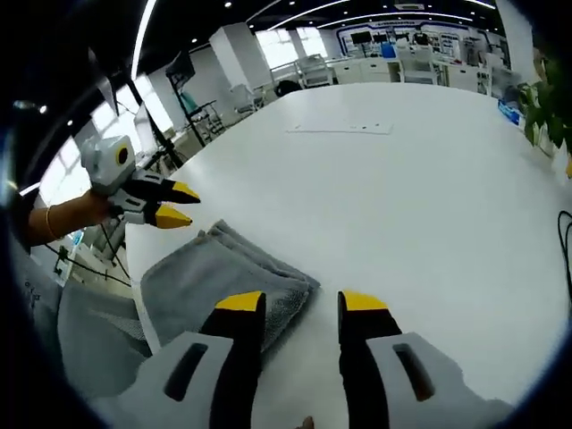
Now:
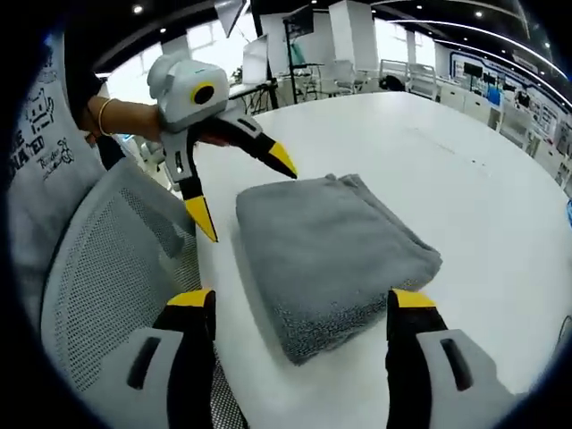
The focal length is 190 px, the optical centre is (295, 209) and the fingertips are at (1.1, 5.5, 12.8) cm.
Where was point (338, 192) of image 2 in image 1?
[205, 247]
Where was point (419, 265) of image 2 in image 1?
[276, 298]
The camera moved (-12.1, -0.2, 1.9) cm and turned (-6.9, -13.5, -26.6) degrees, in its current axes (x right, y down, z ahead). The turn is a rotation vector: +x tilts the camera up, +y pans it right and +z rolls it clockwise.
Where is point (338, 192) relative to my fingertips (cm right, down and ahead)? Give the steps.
In image 1: (205, 247)
Lens distortion: too large to triangulate
Estimated depth ≈ 23.3 cm
Right of the camera = (x - centre x) · depth / focal length = (338 - 295) · 23.3 / 190 = 5.3 cm
Down from the camera = (y - centre y) · depth / focal length = (192 - 209) · 23.3 / 190 = -2.1 cm
Offset = (right, down, depth) - fingertips = (5.3, -2.1, 23.3) - (1.1, 5.5, 12.8) = (4.2, -7.6, 10.5) cm
If I closed now, would that point be between the fingertips? no
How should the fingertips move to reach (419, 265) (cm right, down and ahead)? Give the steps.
In image 1: (276, 298)
Lens distortion: too large to triangulate
Estimated depth ≈ 14.0 cm
Right of the camera ≈ 11.3 cm
Down from the camera ≈ 5.2 cm
Offset = (right, down, depth) - fingertips = (11.3, 5.2, 14.0) - (1.1, 5.5, 12.8) = (10.2, -0.3, 1.2) cm
If I closed now, would that point be between the fingertips? no
